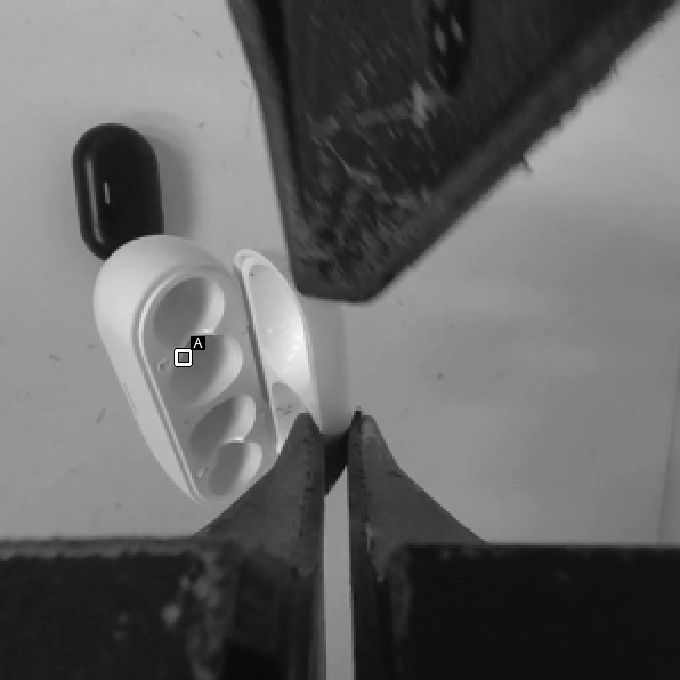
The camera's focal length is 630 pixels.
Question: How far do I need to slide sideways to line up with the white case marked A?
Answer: Left 3.0 centimetres

